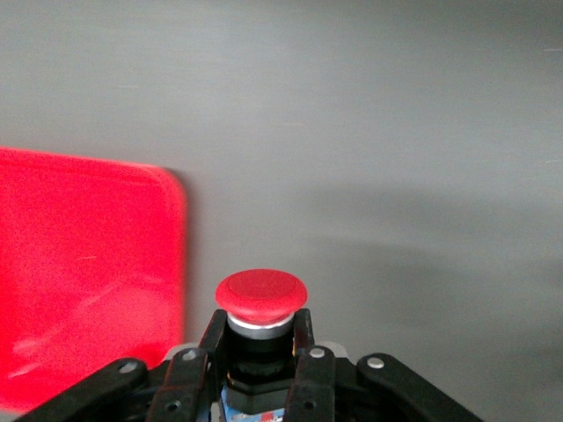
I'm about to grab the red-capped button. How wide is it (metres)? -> 0.038 m.
